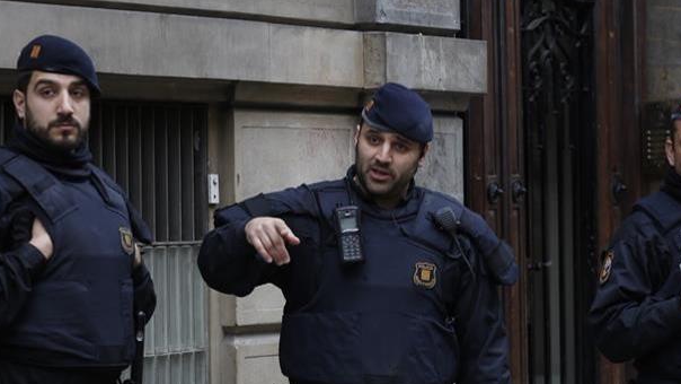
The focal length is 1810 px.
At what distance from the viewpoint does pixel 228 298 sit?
24.5ft

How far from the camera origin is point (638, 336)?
6.72m

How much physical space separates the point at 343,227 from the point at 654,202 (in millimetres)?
1764

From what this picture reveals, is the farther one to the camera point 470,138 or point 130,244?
point 470,138

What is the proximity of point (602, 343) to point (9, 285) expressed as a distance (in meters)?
2.56

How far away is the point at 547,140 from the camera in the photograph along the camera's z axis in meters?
9.90

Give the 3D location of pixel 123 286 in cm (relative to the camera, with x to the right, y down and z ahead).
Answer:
(-66, 29, 551)

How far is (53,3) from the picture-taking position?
6.67m

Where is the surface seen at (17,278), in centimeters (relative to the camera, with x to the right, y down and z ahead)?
(-93, 25, 520)

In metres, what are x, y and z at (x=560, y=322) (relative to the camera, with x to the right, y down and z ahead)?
(1.20, 0.71, 9.96)

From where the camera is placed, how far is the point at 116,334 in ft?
17.9

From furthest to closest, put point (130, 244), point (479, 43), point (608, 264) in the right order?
point (479, 43) > point (608, 264) > point (130, 244)

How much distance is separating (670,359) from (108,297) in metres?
2.40

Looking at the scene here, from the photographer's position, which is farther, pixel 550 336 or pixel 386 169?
pixel 550 336

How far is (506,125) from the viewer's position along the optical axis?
9.34 metres

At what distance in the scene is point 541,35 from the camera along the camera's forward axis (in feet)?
32.5

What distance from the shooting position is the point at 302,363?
5.75 metres

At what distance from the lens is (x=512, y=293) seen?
942 centimetres

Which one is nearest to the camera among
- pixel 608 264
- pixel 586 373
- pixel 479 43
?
pixel 608 264

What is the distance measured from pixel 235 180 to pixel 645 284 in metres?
1.73

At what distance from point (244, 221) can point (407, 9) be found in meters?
2.70

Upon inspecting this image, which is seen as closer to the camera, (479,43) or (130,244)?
(130,244)

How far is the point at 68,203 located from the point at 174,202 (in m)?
2.04
